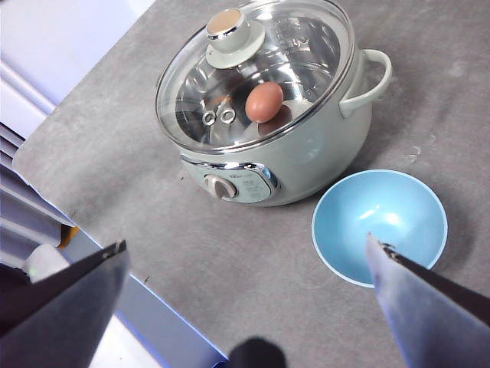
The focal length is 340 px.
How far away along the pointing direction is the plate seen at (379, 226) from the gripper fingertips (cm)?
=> 21.0 cm
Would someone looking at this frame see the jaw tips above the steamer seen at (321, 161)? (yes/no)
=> no
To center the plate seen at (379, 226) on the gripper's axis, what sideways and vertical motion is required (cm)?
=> right by 13.7 cm, down by 10.4 cm
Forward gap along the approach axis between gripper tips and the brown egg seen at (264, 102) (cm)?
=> 31.7 cm
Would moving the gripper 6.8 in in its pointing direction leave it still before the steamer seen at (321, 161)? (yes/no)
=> yes
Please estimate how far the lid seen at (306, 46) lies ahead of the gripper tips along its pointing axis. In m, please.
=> 0.344 m
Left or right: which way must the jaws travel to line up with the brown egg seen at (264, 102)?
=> right
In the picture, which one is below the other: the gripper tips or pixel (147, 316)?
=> pixel (147, 316)
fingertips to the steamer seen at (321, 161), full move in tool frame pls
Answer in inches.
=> right by 3.0 in, down by 1.5 in, forward by 9.1 in
